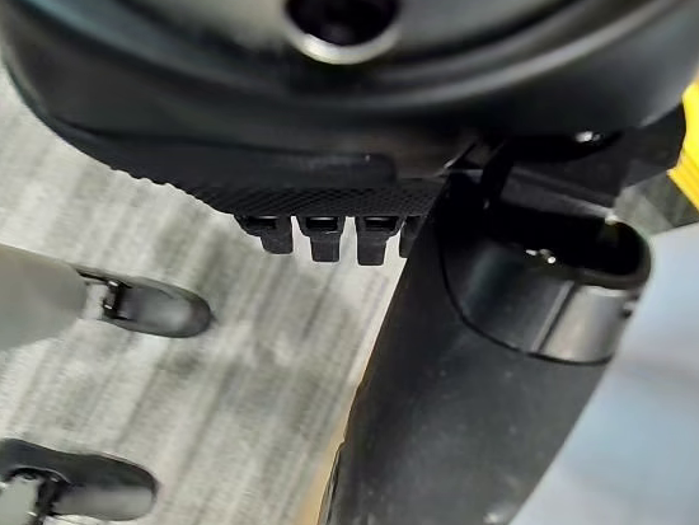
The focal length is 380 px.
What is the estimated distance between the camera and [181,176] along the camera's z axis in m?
0.066

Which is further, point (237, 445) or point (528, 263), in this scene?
point (237, 445)

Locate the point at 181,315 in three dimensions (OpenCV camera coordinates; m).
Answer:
(-0.221, 0.072, 0.515)

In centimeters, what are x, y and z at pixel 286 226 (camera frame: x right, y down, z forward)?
(-2.3, -1.3, 14.6)

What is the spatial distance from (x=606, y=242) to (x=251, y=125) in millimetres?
57

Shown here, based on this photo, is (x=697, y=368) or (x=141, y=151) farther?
(x=697, y=368)

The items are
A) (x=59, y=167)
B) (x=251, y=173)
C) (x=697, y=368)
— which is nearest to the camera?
(x=251, y=173)

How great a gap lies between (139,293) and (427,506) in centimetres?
51.0

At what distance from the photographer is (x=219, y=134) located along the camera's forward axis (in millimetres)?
58

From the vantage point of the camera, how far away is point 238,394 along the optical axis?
1.793 feet

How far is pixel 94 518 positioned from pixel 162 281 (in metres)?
0.314

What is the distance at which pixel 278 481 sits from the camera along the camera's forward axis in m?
0.557

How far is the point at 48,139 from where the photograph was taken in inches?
20.31

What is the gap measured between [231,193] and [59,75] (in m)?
0.041

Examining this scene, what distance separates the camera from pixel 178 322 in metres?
0.513

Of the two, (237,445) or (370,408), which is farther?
(237,445)

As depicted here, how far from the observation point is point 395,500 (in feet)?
0.248

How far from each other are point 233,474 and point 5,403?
29.5 centimetres

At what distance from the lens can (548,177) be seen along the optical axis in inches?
2.30

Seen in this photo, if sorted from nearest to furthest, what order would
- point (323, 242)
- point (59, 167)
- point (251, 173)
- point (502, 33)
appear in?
point (502, 33), point (251, 173), point (323, 242), point (59, 167)

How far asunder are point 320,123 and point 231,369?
0.544m

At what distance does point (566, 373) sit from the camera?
0.061 m

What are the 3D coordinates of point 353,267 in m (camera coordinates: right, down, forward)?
(0.008, 0.009, 0.601)
